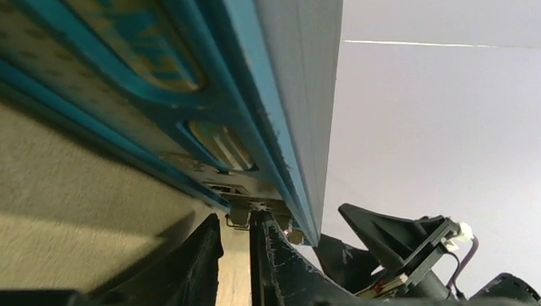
### Please compute the straight-line distance between the surface at (2, 239) and the surface at (152, 271).
30 mm

### Would you say the surface at (2, 239) or the surface at (523, 178) is farther from the camera?
The surface at (523, 178)

### From the camera, how far is the surface at (504, 130)?
676 mm

### Depth order question: does the surface at (281, 150) come after the surface at (392, 35) going away from the camera? True or false?
False

